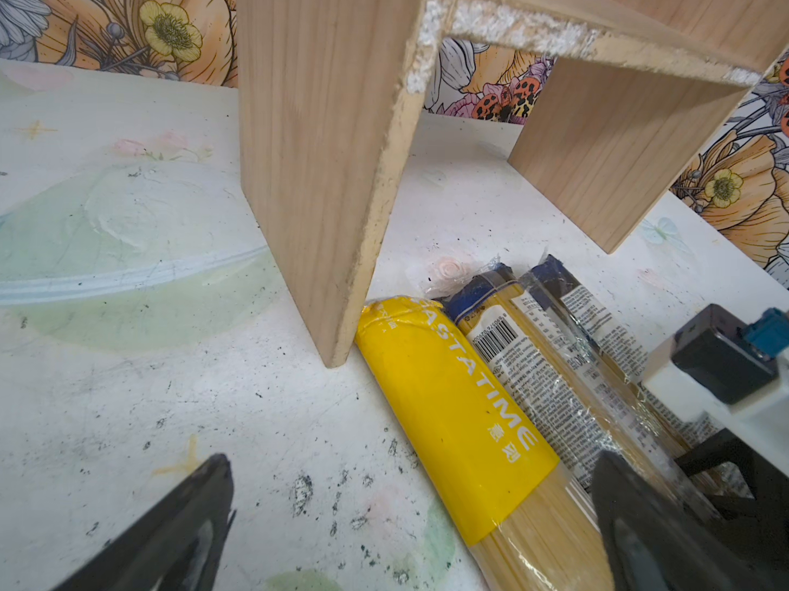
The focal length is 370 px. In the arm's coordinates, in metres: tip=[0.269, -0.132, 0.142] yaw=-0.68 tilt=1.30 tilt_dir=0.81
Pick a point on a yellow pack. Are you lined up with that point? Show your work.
Yellow pack: at (487, 457)
Where the gripper would land if it went straight down: (335, 583)
Gap right in the image ≈ 0.077 m
Gap up in the image ≈ 0.052 m
Image right, in the arm's axes = (cos(yaw), sin(yaw)) = (cos(-0.68), sin(-0.68)) = (0.778, -0.629)
Image up, in the arm's axes = (-sin(yaw), cos(yaw)) = (0.629, 0.778)
Move = gap right * image right + gap up * image up = 0.077 * (0.778, -0.629) + 0.052 * (0.629, 0.778) = (0.093, -0.008) m
Target = tip + move = (0.269, -0.132) + (0.093, -0.008) = (0.362, -0.140) m
Distance to move = sqrt(0.093^2 + (-0.008)^2) = 0.093 m
Lined up (within 0.02 m)? 0.093 >= 0.02, so no
